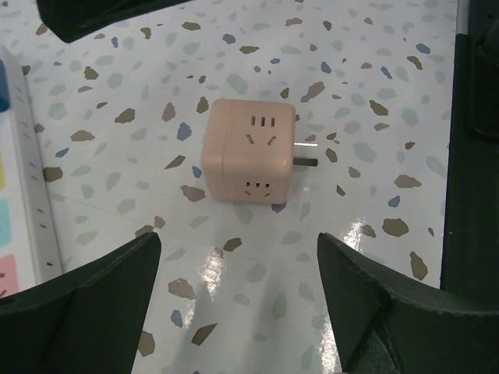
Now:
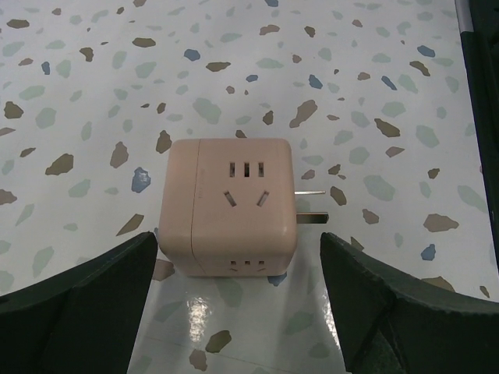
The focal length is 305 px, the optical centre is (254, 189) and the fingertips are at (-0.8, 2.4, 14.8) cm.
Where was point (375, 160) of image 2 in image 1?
[364, 132]
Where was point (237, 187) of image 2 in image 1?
[255, 132]
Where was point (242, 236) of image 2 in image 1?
[256, 163]
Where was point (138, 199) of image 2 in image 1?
[181, 144]
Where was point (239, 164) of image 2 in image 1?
[258, 117]
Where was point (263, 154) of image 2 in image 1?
[275, 112]
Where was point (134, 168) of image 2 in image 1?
[179, 123]
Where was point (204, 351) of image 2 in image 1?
[222, 249]
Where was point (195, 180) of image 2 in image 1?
[228, 124]
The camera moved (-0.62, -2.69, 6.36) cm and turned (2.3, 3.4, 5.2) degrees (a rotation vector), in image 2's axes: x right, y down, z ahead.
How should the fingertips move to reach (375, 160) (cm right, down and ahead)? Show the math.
Same point in image 1: (364, 132)
Lens distortion: small
Corrected for the turn = (364, 132) rotated by (-2.3, -3.4, -5.2) degrees = (338, 137)
Disparity in x = 338 − 375 = -37 px
Pixels from centre = 338 − 254 = 84 px
Depth = (focal length × move right − pixels from centre × move ahead) / disparity = (305 × (-0.62) − 84 × 6.36) / (-37) = (-189.1 − 534.24) / (-37) = -723.34 / (-37) = 19.5 cm
Right of the camera = (x − centre x) × depth / focal length = (375 − 254) × 19.5 / 305 = 7.7 cm
Down from the camera = (y − centre y) × depth / focal length = (160 − 189) × 19.5 / 305 = -1.9 cm
Offset = (right, down, depth) − fingertips = (7.7, -1.9, 19.5) − (-0.8, 2.4, 14.8) = (8.5, -4.3, 4.7) cm
Between the fingers? no
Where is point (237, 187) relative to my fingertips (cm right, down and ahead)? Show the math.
Same point in image 1: (255, 132)
Lens distortion: small
Corrected for the turn = (255, 132) rotated by (-2.3, -3.4, -5.2) degrees = (232, 145)
Disparity in y = 145 − 187 = -42 px
Pixels from centre = 145 − 189 = -44 px
Depth = (focal length × move down − pixels from centre × move ahead) / disparity = (305 × (-2.69) − (-44) × 6.36) / (-42) = (-820.45 − (-279.84)) / (-42) = -540.61 / (-42) = 12.9 cm
Right of the camera = (x − centre x) × depth / focal length = (237 − 254) × 12.9 / 305 = -0.7 cm
Down from the camera = (y − centre y) × depth / focal length = (187 − 189) × 12.9 / 305 = -0.1 cm
Offset = (right, down, depth) − fingertips = (-0.7, -0.1, 12.9) − (-0.8, 2.4, 14.8) = (0.1, -2.5, -1.9) cm
Between the fingers? no
